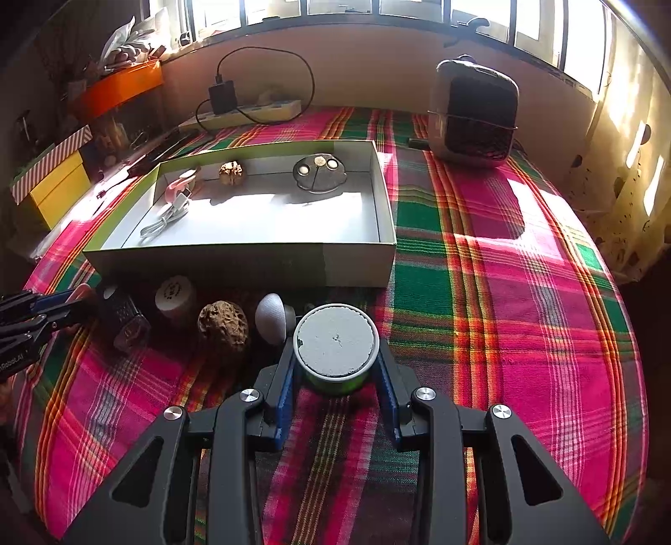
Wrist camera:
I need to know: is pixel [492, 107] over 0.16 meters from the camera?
Yes.
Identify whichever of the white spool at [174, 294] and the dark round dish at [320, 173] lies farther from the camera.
The dark round dish.
